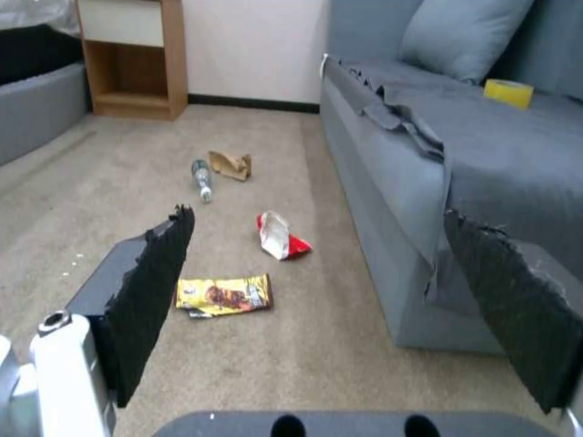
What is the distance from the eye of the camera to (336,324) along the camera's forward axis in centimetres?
63.4

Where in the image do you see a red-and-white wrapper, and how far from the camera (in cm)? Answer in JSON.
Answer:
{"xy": [280, 236], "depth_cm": 78.0}

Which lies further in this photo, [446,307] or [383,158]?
[383,158]

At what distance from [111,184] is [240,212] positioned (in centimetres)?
46.1

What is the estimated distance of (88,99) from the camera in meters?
1.493

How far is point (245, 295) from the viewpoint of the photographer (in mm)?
662

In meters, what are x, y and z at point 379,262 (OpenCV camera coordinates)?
(0.205, 0.077, 0.692)

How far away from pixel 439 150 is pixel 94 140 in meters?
1.361

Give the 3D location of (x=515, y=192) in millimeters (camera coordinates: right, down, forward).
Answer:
(318, -28, 417)

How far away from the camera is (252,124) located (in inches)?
63.58

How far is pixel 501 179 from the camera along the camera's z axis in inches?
16.42

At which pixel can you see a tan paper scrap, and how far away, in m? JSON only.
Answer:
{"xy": [230, 164], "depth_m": 1.106}

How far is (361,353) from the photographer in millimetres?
584

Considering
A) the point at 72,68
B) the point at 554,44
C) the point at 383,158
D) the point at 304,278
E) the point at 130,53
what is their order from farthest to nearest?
the point at 130,53
the point at 72,68
the point at 554,44
the point at 304,278
the point at 383,158

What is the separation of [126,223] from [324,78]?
3.251ft

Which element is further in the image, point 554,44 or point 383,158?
point 554,44

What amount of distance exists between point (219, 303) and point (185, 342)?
3.79 inches

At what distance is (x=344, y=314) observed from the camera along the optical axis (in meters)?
0.660

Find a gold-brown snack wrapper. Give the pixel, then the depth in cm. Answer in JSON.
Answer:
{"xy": [224, 294], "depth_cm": 65.8}

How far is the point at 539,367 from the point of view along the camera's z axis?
0.078 m
